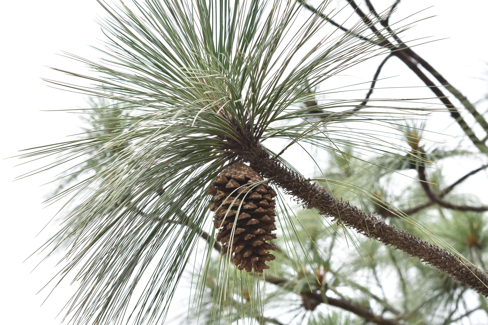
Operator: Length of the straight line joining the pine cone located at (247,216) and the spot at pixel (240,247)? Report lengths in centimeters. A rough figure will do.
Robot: 3
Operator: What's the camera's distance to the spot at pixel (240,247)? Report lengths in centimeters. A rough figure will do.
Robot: 46
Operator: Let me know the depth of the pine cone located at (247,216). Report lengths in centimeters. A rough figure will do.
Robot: 45
